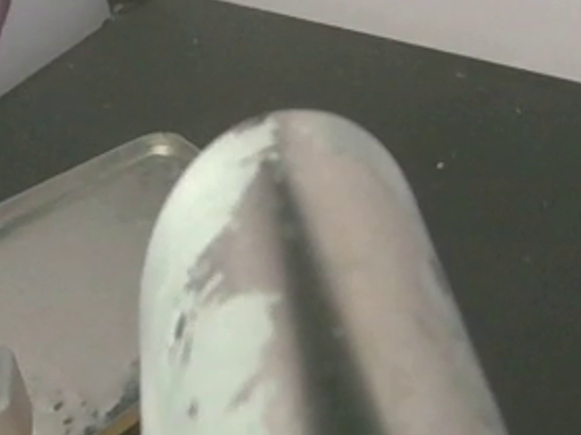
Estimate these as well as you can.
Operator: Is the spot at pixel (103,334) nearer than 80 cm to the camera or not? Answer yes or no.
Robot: yes
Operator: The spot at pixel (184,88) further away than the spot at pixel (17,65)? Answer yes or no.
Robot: no
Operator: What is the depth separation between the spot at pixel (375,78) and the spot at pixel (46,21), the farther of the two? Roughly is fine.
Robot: about 16 cm
